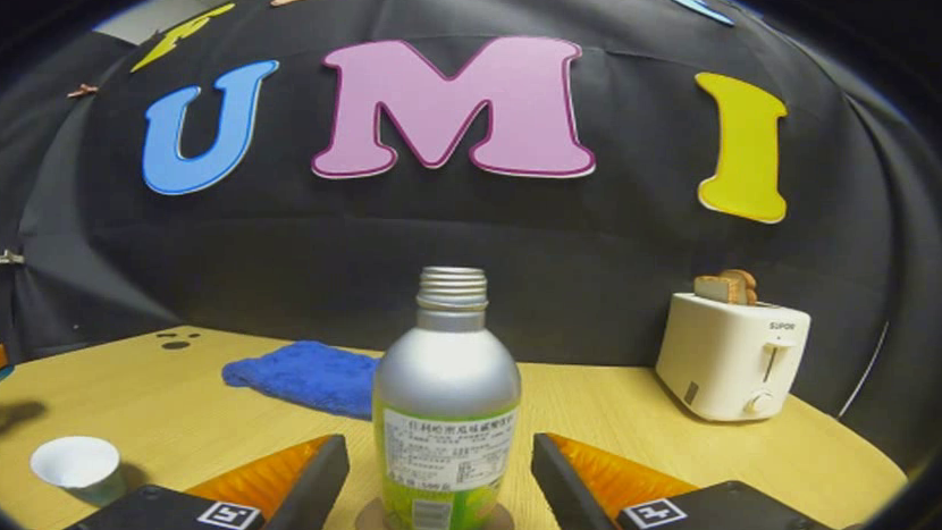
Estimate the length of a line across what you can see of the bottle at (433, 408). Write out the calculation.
True size ≈ 6.0 cm
Endpoints: (372, 408), (518, 408)
Size in pixels = 518 - 372 = 146 px
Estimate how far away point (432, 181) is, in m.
0.452
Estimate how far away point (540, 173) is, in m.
0.424
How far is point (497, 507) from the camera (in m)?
0.221
